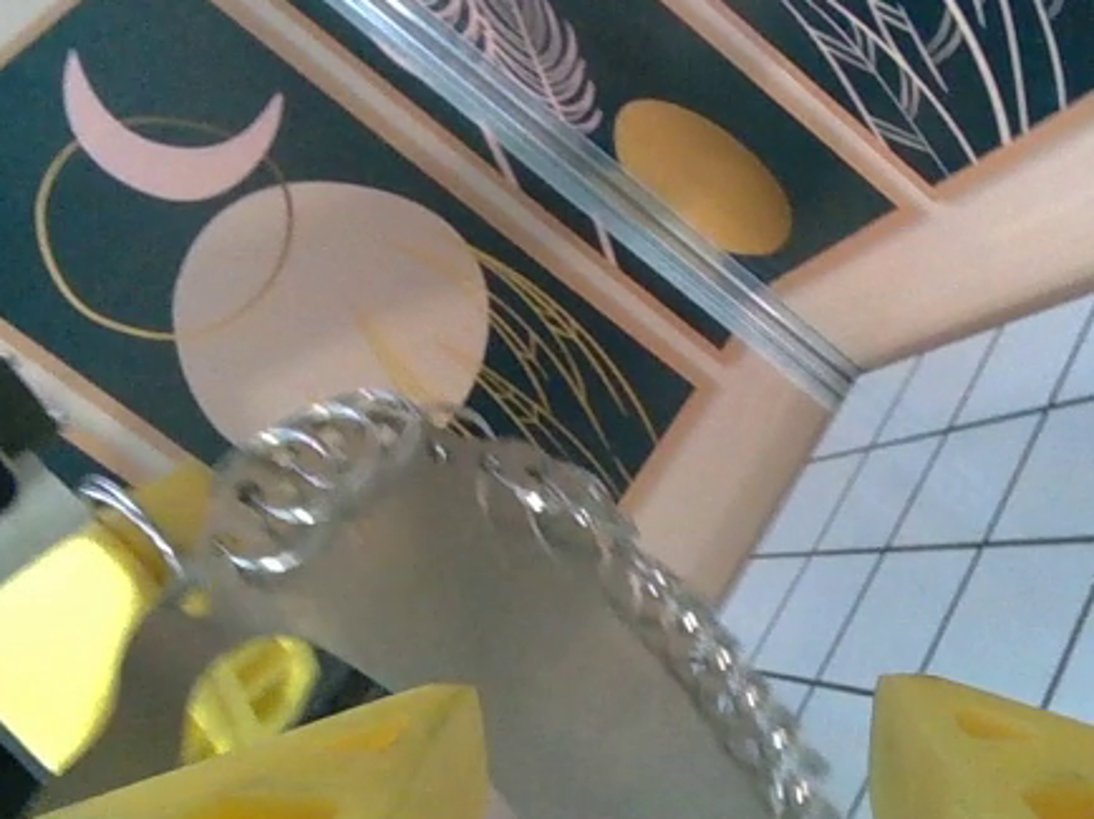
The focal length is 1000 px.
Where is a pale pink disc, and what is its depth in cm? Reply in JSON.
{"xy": [331, 316], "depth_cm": 82.9}
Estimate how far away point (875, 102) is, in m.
0.665
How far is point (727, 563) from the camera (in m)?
0.885
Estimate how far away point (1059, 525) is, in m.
0.525
